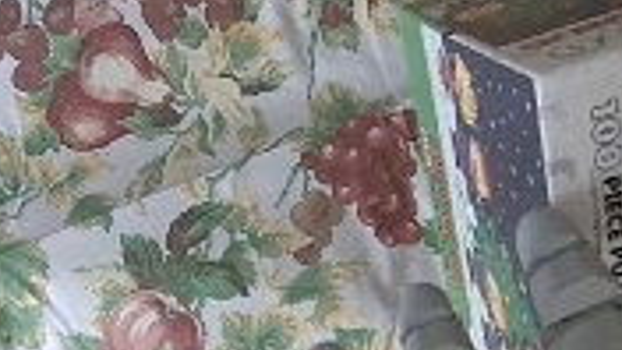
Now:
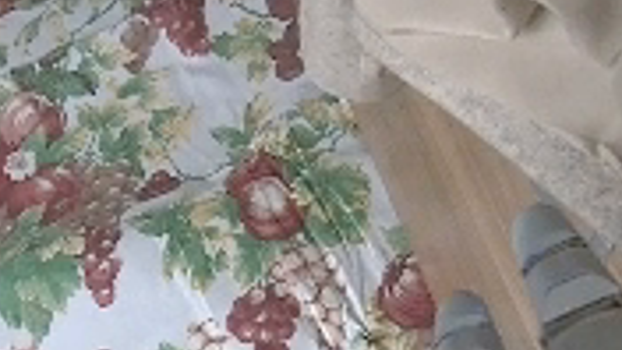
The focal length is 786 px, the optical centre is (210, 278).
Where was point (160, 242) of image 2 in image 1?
out of view
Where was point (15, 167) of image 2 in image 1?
out of view
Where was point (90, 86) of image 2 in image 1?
out of view
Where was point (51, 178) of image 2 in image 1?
out of view
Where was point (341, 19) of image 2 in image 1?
out of view
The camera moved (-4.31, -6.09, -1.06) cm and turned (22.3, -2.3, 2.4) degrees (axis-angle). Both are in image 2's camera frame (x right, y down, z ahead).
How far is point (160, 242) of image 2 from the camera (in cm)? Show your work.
In image 1: out of view, so can't triangulate
Estimated depth ≈ 67.0 cm
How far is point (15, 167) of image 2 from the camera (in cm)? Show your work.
In image 1: out of view, so can't triangulate
Estimated depth ≈ 77.0 cm
